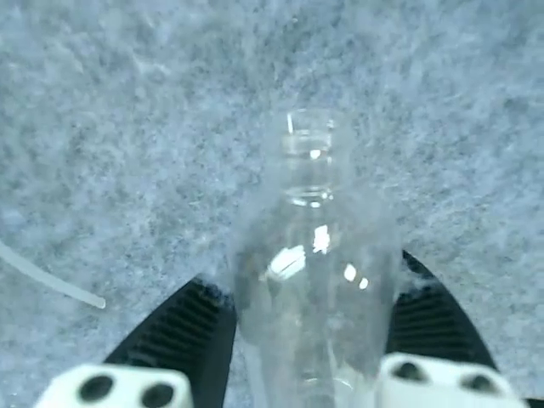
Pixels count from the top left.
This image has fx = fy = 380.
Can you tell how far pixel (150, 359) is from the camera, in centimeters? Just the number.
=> 8.3
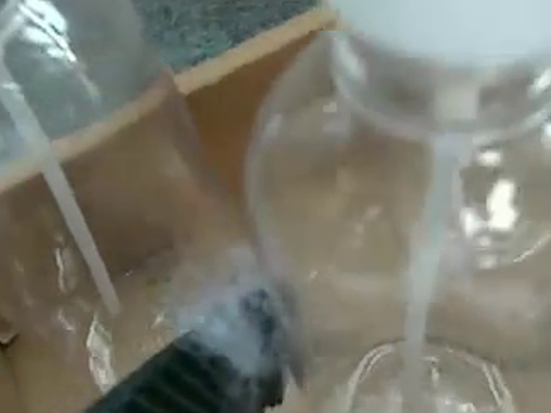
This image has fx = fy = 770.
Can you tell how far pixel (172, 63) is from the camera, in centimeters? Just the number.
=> 21.4
